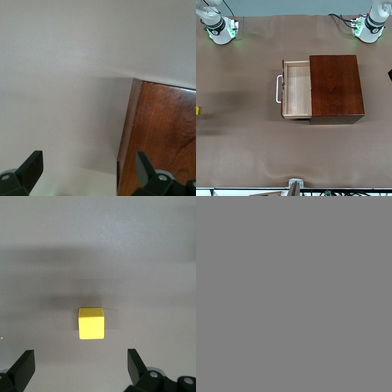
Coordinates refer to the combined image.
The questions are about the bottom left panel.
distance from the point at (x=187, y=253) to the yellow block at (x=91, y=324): 0.240 metres.
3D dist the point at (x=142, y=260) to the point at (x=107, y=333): 0.180 metres.
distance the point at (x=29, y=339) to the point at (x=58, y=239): 0.237 metres.
